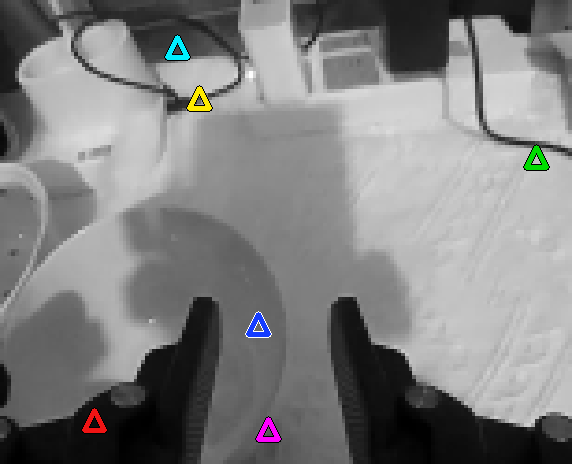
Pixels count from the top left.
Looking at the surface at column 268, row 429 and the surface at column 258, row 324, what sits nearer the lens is the surface at column 258, row 324.
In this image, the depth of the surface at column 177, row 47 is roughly 35 cm.
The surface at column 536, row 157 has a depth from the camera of 24 cm.
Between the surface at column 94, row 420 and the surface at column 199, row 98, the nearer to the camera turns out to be the surface at column 94, row 420.
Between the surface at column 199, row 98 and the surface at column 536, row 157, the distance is 23 cm.
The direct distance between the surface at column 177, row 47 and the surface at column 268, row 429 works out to 30 cm.
